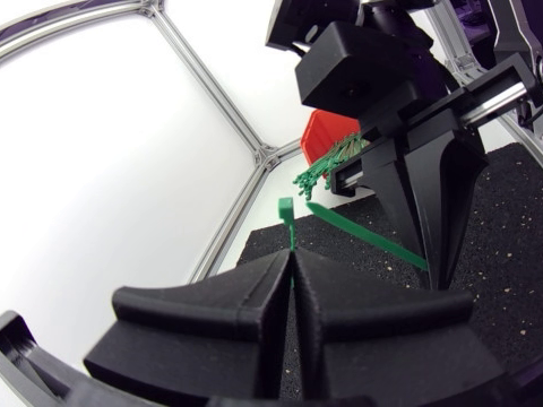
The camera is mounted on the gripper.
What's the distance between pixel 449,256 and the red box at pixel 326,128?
approx. 59.8 centimeters
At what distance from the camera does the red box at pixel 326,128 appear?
approx. 65.6 centimeters
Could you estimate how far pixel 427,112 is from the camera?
approx. 10.5 centimeters
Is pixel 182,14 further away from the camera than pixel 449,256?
yes
